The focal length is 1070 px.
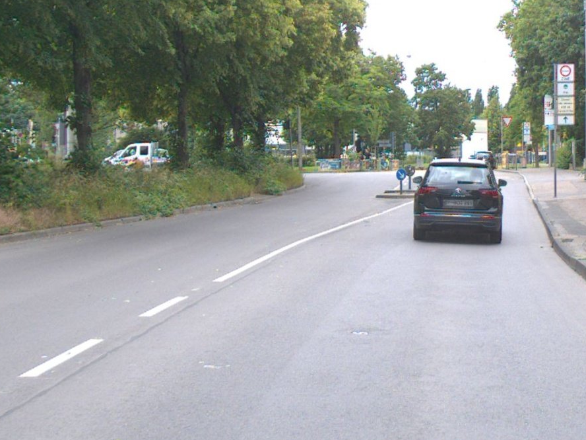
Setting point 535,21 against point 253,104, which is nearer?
point 253,104

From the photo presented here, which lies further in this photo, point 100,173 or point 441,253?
point 100,173

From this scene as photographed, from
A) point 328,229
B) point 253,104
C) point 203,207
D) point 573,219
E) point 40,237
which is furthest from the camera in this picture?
point 253,104

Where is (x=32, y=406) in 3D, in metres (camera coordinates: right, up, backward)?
(-1.56, -1.07, -6.75)

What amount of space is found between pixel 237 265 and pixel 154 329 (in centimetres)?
602

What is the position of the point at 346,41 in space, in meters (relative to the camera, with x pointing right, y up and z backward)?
(2.26, 7.32, -45.71)

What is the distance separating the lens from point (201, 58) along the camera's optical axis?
37.6 metres

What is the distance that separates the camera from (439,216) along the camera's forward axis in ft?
66.8

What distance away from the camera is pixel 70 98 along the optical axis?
36.2 meters

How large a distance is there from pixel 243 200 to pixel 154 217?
973 cm

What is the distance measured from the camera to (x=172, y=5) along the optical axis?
109 feet

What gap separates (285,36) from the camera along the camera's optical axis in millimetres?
36147

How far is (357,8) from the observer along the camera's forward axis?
4500cm

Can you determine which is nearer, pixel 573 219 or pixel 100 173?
pixel 573 219

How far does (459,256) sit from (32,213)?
8.48m

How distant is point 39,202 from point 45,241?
2.56 m

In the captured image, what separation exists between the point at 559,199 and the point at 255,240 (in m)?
17.4

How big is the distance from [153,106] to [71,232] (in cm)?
2382

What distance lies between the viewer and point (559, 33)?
201ft

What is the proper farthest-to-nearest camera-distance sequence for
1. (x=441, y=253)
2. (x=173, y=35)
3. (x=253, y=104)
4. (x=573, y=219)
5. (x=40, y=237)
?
(x=253, y=104)
(x=173, y=35)
(x=573, y=219)
(x=40, y=237)
(x=441, y=253)

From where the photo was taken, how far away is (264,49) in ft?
115

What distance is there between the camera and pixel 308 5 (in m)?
38.9

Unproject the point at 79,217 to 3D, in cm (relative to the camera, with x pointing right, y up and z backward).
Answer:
(-454, 7, -2362)
